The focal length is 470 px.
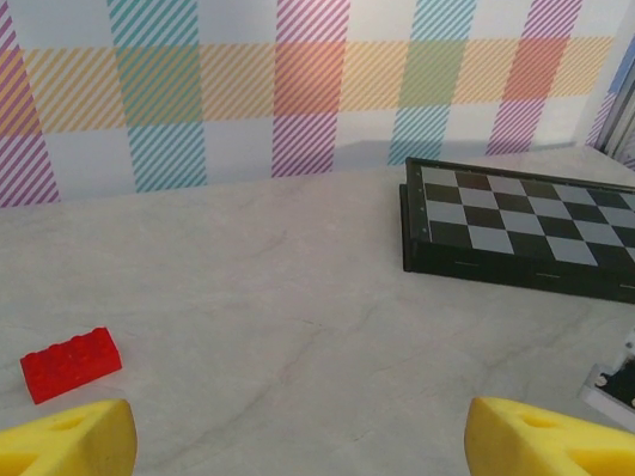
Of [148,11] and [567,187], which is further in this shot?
[567,187]

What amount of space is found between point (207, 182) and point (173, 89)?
126 mm

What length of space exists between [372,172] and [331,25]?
0.649ft

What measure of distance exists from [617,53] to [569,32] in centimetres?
11.6

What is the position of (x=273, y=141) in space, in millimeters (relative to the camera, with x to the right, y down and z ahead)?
(-58, -124, 607)

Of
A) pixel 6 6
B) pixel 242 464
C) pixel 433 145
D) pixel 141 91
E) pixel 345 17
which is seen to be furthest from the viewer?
pixel 433 145

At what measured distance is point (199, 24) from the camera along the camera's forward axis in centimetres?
49.6

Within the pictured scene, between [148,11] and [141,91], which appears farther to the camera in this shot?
[141,91]

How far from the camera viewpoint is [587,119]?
80.3 centimetres

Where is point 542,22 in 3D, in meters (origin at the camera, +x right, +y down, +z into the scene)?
(0.308, -0.296, 0.659)

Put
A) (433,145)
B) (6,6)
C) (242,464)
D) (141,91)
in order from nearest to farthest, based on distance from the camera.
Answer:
(242,464) < (6,6) < (141,91) < (433,145)

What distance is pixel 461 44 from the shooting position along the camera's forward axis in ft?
2.071

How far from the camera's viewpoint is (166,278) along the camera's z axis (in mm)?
445

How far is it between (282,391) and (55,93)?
387 millimetres

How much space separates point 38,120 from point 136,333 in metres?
0.272

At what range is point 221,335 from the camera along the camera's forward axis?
0.394 metres

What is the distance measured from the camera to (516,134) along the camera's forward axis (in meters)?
0.759

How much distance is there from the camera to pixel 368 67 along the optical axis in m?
0.600

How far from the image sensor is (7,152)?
0.493 m

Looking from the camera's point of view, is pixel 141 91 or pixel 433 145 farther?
pixel 433 145

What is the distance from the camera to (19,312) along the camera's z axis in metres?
0.391

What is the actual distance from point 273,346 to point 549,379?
230mm

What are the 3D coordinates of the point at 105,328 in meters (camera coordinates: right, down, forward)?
(-0.167, 0.071, 0.360)
